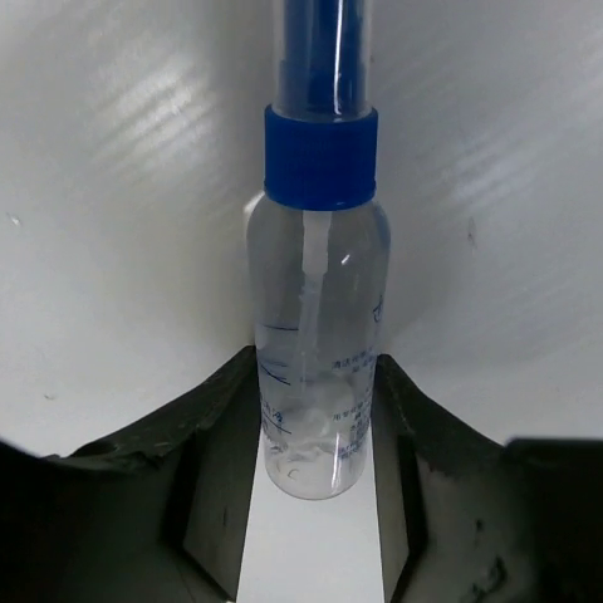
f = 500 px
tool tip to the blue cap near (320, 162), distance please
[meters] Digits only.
0.068

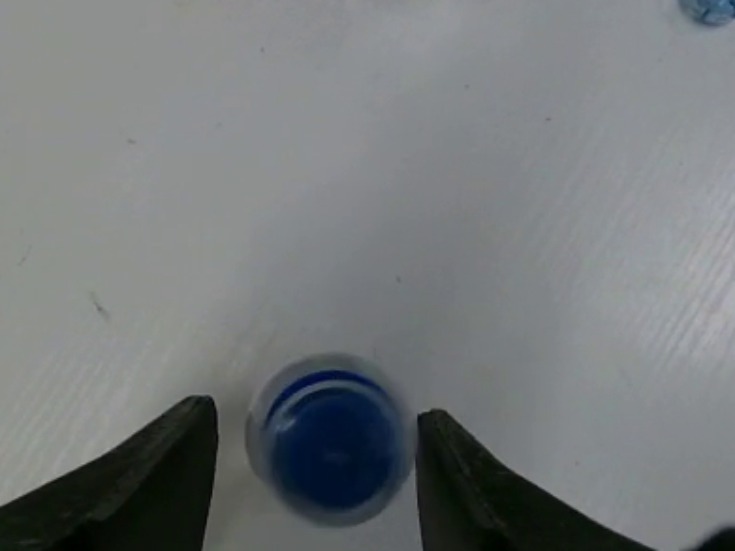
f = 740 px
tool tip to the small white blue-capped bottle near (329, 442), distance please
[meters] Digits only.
0.020

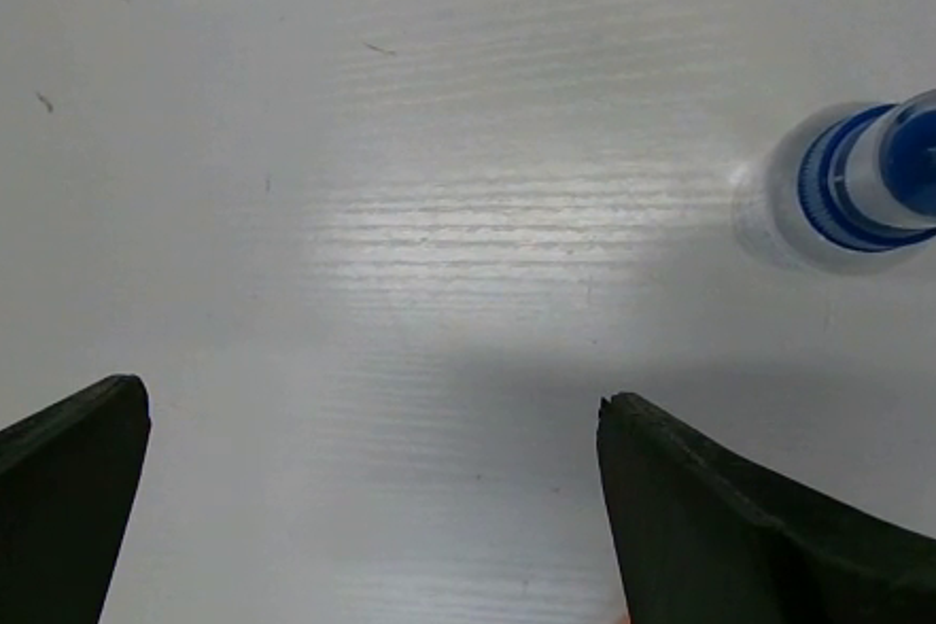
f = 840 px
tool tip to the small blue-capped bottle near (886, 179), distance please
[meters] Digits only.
0.087

